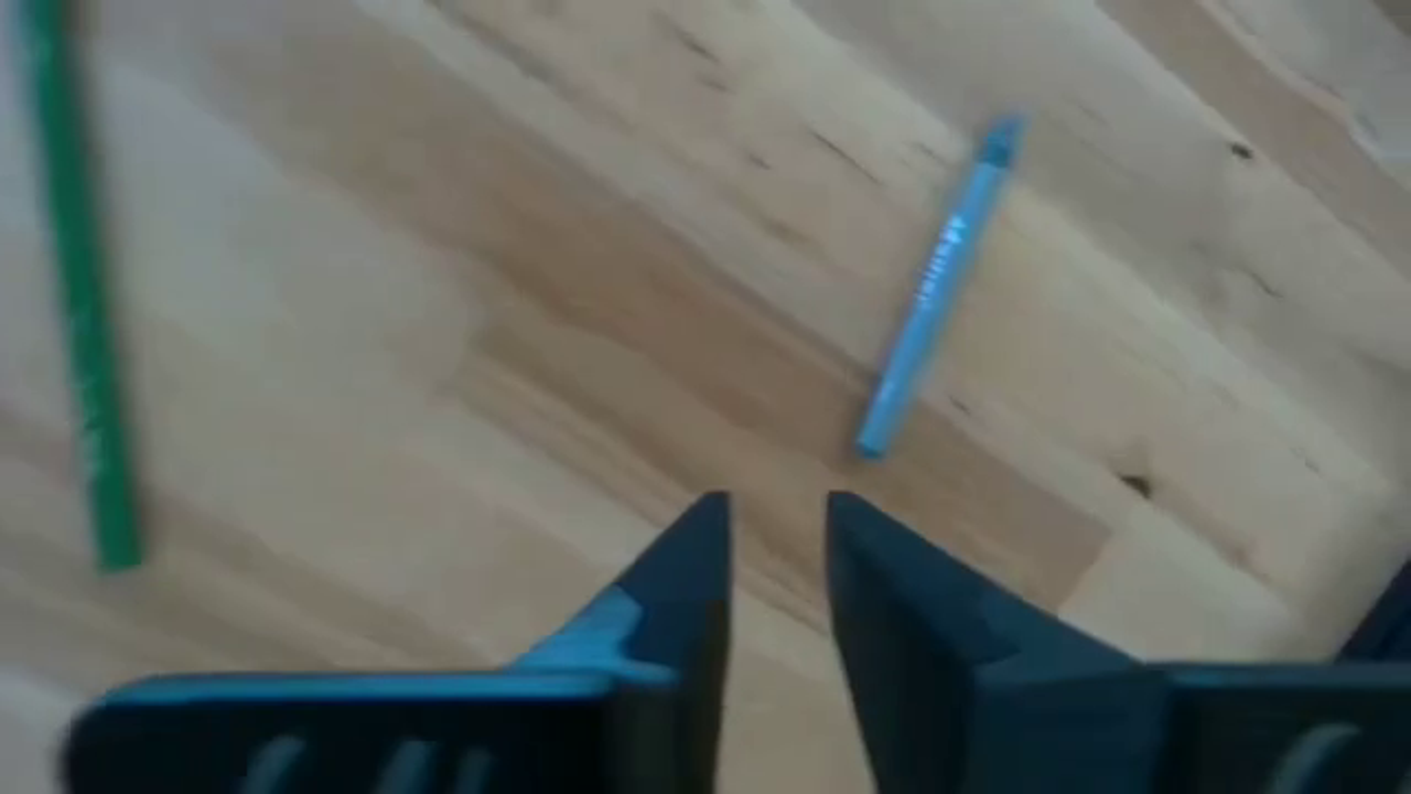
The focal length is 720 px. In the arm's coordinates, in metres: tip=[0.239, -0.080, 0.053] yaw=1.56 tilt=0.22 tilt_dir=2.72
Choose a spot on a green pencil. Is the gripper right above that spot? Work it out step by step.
Green pencil: pixel (47, 67)
Spot straight below the gripper: (736, 431)
Offset right in the image ≈ -0.141 m
Offset up in the image ≈ 0.079 m
Image right, in the arm's axes = (cos(yaw), sin(yaw)) = (cos(1.56), sin(1.56)) = (0.011, 1.000)
Image up, in the arm's axes = (-sin(yaw), cos(yaw)) = (-1.000, 0.011)
Move = offset right × image right + offset up × image up = -0.141 × (0.011, 1.000) + 0.079 × (-1.000, 0.011) = (-0.081, -0.140) m
Goal = tip + move = (0.239, -0.080) + (-0.081, -0.140) = (0.158, -0.220) m
Length of the move = √((-0.081)² + (-0.140)²) = 0.162 m
Lined up (within 0.02 m)? 0.162 ≥ 0.02, so no
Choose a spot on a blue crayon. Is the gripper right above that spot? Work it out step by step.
Blue crayon: pixel (962, 232)
Spot straight below the gripper: (736, 431)
Offset right in the image ≈ 0.055 m
Offset up in the image ≈ 0.049 m
Image right, in the arm's axes = (cos(yaw), sin(yaw)) = (cos(1.56), sin(1.56)) = (0.011, 1.000)
Image up, in the arm's axes = (-sin(yaw), cos(yaw)) = (-1.000, 0.011)
Move = offset right × image right + offset up × image up = 0.055 × (0.011, 1.000) + 0.049 × (-1.000, 0.011) = (-0.048, 0.056) m
Goal = tip + move = (0.239, -0.080) + (-0.048, 0.056) = (0.191, -0.024) m
Length of the move = √((-0.048)² + 0.056²) = 0.074 m
Lined up (within 0.02 m)? 0.074 ≥ 0.02, so no
